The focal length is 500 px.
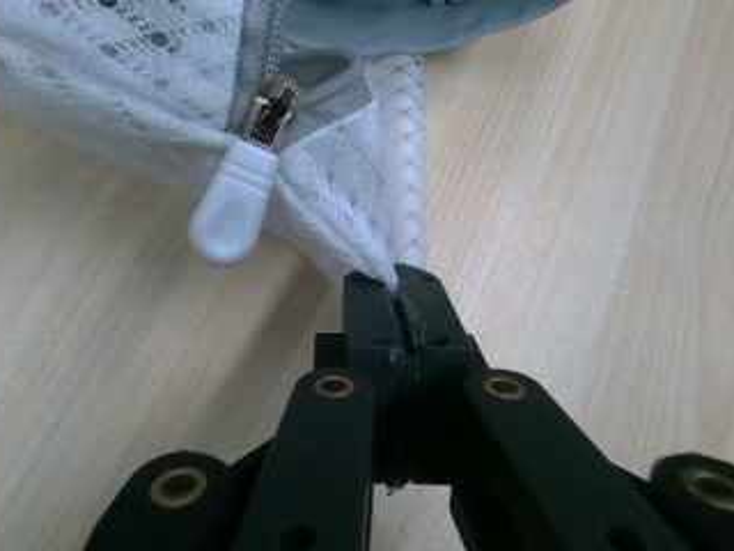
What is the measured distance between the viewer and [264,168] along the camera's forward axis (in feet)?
0.241

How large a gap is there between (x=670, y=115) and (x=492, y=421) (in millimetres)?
140

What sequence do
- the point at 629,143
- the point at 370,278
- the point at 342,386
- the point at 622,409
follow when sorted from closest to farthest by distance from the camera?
the point at 342,386 < the point at 370,278 < the point at 622,409 < the point at 629,143

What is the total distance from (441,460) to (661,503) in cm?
3.0

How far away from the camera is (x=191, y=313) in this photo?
109mm

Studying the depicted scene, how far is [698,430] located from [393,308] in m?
0.097

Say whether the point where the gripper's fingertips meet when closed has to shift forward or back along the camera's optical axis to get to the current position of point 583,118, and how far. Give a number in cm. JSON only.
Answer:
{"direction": "forward", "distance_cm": 3.5}

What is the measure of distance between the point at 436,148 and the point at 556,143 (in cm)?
3.7

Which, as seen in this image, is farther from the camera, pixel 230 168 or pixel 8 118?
pixel 8 118

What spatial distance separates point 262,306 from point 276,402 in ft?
0.071

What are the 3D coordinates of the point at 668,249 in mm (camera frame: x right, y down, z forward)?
(85, -7, 143)

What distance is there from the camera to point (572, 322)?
5.11 inches

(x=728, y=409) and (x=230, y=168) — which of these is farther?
(x=728, y=409)

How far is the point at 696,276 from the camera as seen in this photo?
0.468 ft

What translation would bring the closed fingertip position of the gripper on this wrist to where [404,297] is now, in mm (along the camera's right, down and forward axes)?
(2, -4, -26)

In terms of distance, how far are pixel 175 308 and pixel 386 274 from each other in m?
0.050

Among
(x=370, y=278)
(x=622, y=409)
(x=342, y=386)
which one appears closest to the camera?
(x=342, y=386)

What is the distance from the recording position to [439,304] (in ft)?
0.281

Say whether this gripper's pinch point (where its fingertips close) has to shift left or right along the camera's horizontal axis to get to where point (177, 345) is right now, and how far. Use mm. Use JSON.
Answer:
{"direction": "left", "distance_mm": 45}

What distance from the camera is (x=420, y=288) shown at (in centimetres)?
9.1

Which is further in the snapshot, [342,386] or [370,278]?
[370,278]

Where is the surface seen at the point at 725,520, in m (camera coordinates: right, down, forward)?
(0.036, 0.025, 0.052)

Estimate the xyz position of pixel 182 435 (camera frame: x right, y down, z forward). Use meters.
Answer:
(-0.039, 0.033, 0.102)

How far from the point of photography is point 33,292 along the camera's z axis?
0.102 metres

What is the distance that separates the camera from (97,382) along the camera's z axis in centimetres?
10.0

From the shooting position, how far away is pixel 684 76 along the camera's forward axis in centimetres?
16.3

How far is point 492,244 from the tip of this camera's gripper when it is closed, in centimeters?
3.6
